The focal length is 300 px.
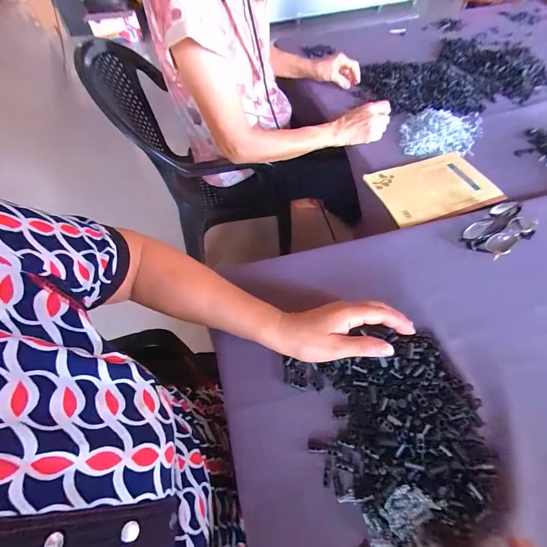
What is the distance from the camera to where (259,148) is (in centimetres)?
57.6

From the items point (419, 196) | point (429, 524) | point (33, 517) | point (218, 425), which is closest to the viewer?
point (33, 517)

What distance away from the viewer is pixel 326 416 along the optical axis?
338 mm

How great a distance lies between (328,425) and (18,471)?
10.62 inches

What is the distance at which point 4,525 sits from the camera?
14.8 cm

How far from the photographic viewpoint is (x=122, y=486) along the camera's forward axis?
196 mm

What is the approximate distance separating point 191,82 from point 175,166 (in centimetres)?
16.6

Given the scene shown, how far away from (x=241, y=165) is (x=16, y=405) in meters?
0.571

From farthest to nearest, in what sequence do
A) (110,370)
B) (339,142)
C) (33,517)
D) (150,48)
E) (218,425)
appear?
(150,48)
(339,142)
(218,425)
(110,370)
(33,517)

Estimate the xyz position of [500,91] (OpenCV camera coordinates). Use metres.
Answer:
(0.593, -0.476, 0.776)

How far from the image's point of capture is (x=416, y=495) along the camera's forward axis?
290 mm

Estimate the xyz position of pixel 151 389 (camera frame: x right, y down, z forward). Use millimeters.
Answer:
(-100, 94, 242)

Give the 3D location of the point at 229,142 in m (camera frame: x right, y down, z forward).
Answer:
(-0.085, -0.252, 0.567)

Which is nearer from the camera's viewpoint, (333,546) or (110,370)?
(110,370)

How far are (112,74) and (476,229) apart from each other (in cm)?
85.4

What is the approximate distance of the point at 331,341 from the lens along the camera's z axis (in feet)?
1.038

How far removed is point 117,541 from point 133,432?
2.33 inches

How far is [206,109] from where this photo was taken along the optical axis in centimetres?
55.0

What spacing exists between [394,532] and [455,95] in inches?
34.98

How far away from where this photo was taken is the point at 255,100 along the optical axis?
2.184 ft

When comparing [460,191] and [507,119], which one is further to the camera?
[507,119]

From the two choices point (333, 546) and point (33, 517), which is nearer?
point (33, 517)

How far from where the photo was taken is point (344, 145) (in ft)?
2.152
